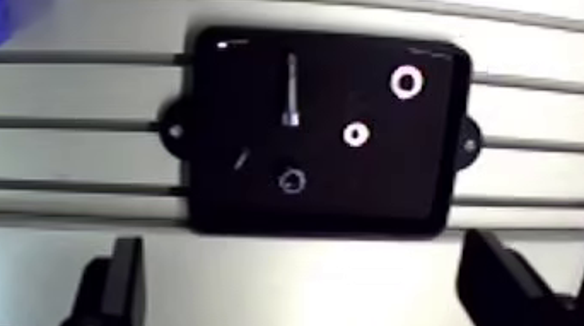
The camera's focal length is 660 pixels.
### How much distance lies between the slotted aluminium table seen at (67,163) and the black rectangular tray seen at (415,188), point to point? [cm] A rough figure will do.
27 cm

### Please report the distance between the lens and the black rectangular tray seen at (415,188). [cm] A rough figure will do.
50 cm

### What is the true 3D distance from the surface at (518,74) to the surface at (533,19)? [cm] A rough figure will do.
4 cm

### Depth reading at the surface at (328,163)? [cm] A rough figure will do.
49 cm

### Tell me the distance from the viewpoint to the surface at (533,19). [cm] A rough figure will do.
48 cm

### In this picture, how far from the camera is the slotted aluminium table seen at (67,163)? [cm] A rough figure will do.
47 cm

